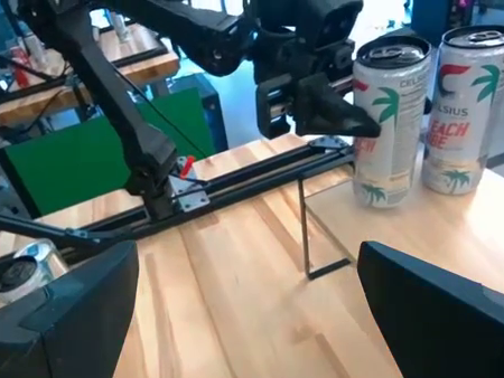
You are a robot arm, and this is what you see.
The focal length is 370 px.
[request] If this photo were flipped top-to-bottom, on which side of centre would the dark lid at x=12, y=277 be: left or right?
[reply] Left
[request] If the wrist turned the camera toward the dark lid, would it be turning left or right?
[reply] Left
